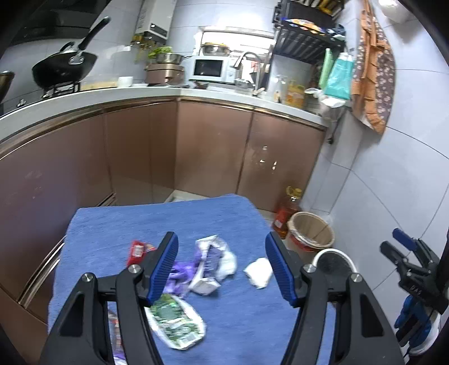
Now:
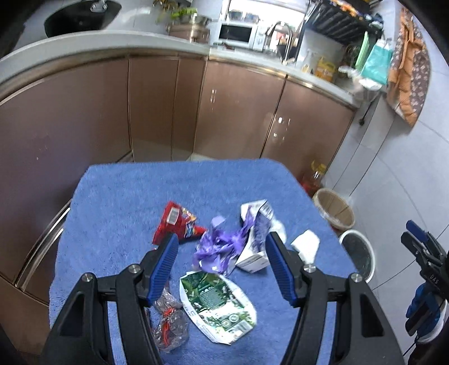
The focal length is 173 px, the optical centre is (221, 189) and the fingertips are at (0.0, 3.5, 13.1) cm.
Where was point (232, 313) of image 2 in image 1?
[184, 326]
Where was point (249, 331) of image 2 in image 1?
[199, 341]
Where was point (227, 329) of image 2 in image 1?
[180, 337]
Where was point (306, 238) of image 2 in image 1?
[259, 265]
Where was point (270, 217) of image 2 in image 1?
[222, 249]
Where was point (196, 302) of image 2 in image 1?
[156, 315]
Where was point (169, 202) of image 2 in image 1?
[135, 241]
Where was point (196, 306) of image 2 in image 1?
[156, 319]
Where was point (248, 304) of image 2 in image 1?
[199, 319]
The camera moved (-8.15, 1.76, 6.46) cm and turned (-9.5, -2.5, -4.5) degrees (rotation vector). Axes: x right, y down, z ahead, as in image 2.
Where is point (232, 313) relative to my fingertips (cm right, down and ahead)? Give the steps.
Match in image 1: (184, 326)
Lens distortion: too large to triangulate
Depth: about 18.6 cm
Right of the camera: about 1.5 cm
Down from the camera: about 16.6 cm
From the fingertips = (right, down, depth) - fingertips = (1.5, 16.6, 18.6) - (0.0, 3.5, 13.1) = (1.5, 13.1, 5.5) cm
If I closed now, would that point be between the fingertips? no
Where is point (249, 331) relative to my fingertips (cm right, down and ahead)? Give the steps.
Match in image 1: (199, 341)
Lens distortion: too large to triangulate
Depth: about 18.0 cm
Right of the camera: about 3.9 cm
Down from the camera: about 20.2 cm
From the fingertips = (right, down, depth) - fingertips = (3.9, 20.2, 18.0) - (0.0, 3.5, 13.1) = (3.9, 16.7, 4.9) cm
If I closed now, would that point be between the fingertips? no
